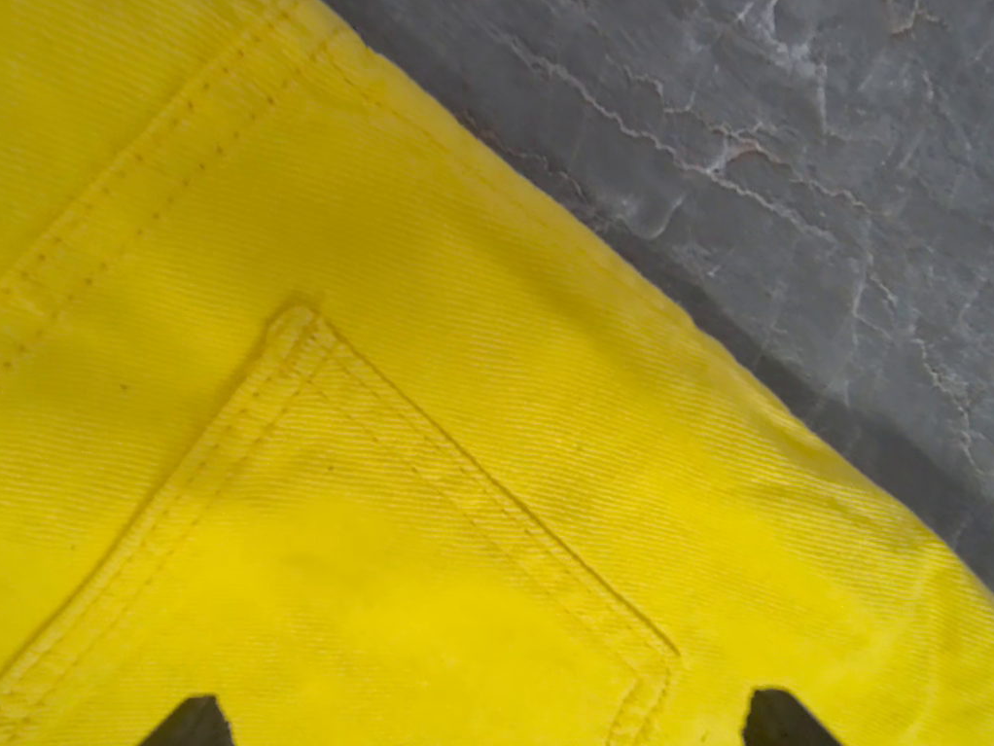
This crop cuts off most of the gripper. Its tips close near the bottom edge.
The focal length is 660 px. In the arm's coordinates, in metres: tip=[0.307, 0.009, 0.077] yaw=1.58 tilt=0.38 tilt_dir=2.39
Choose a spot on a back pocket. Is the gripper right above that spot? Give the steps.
Back pocket: pixel (337, 598)
Where the gripper would land: (407, 570)
Gap right in the picture ~ -0.014 m
Gap up in the picture ~ -0.005 m
Picture right, in the arm's axes = (cos(yaw), sin(yaw)) = (cos(1.58), sin(1.58)) = (-0.009, 1.000)
Picture up, in the arm's axes = (-sin(yaw), cos(yaw)) = (-1.000, -0.009)
Move = gap right * picture right + gap up * picture up = -0.014 * (-0.009, 1.000) + (-0.005) * (-1.000, -0.009) = (0.005, -0.014) m
New position = tip + move = (0.307, 0.009) + (0.005, -0.014) = (0.312, -0.005) m
Length of the move = sqrt(0.005**2 + (-0.014)**2) = 0.015 m
Lined up (within 0.02 m)? 0.015 < 0.02, so yes
